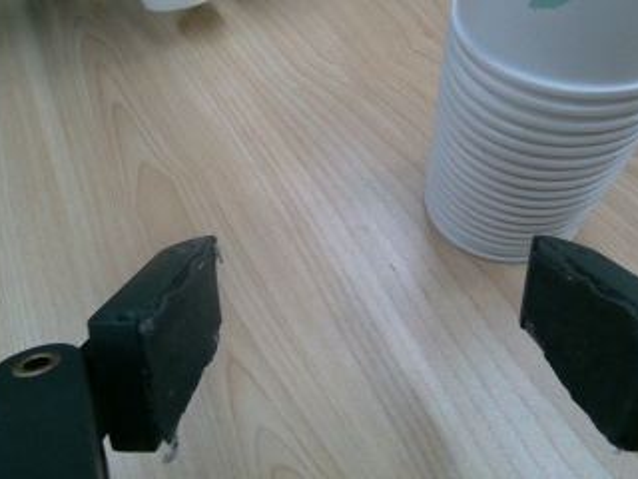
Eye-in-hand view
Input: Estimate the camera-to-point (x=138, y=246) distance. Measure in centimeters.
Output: 21.8 centimetres
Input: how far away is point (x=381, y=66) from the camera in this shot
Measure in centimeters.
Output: 26.4 centimetres
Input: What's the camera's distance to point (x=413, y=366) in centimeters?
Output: 17.1 centimetres
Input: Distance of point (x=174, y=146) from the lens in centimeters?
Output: 25.0 centimetres
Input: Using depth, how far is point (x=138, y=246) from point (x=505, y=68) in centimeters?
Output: 18.1 centimetres
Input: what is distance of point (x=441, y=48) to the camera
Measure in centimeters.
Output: 26.6 centimetres
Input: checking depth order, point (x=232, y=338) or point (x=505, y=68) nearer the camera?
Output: point (x=505, y=68)
